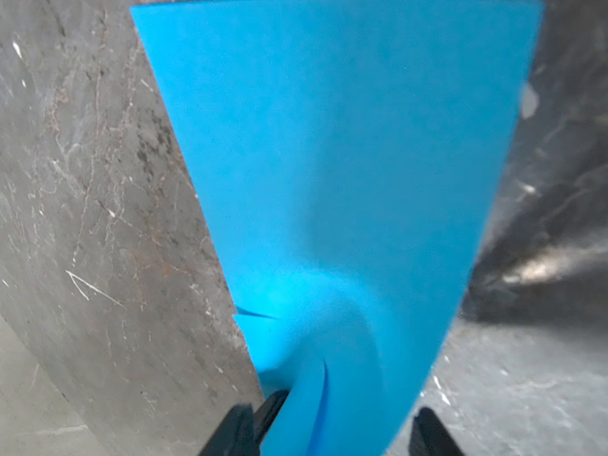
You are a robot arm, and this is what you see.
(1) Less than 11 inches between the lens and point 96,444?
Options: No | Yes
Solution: No
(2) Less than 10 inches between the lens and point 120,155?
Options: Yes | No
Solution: Yes
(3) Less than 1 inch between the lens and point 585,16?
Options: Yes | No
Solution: No
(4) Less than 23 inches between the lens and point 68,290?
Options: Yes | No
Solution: Yes
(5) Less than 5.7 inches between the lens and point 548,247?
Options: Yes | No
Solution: Yes
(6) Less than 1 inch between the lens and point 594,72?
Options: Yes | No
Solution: No
